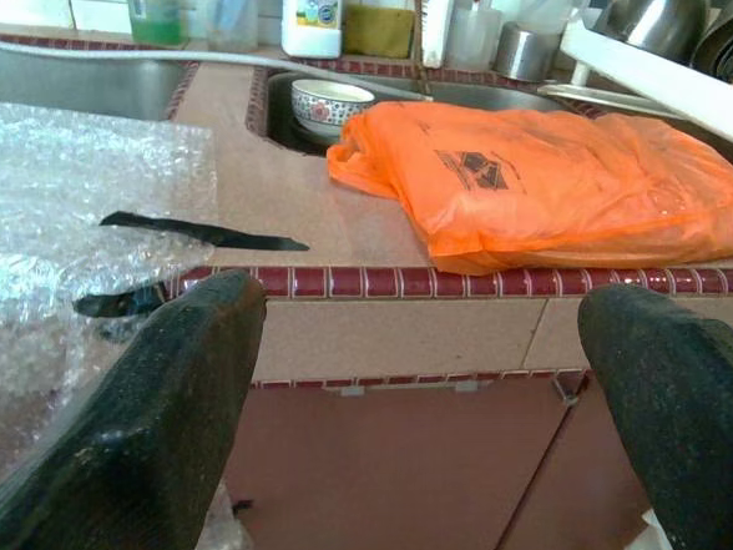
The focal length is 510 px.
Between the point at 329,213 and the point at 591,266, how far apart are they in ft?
0.551

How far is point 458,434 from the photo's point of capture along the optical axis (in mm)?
457

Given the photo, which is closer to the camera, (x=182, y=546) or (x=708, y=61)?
(x=182, y=546)

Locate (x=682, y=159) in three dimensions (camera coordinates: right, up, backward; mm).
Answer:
(235, 86, -363)

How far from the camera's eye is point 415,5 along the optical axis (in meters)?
0.682

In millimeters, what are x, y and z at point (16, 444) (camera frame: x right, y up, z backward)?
(-206, -100, -303)

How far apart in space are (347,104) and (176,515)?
56.6 centimetres

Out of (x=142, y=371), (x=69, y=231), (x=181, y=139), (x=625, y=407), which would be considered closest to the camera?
(x=142, y=371)

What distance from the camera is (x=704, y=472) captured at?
6.5 cm

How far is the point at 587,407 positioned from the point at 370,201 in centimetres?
28.5

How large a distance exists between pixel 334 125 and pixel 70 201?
362mm

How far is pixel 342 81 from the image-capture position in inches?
25.60

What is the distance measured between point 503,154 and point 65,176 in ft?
0.862

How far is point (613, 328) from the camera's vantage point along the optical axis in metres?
0.090

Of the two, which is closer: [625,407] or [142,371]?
[142,371]

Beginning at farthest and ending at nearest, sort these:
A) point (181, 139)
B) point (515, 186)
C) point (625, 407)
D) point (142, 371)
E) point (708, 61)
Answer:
point (708, 61) → point (181, 139) → point (515, 186) → point (625, 407) → point (142, 371)

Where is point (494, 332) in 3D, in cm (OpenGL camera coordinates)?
(8.0, -3.5, -31.1)

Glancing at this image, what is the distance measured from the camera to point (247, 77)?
571 millimetres

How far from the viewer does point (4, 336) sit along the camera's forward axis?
24.3cm

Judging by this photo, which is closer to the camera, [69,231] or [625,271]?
[69,231]

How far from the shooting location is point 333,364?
309 mm

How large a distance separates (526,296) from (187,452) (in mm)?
260

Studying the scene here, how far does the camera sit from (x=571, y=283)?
0.302 meters
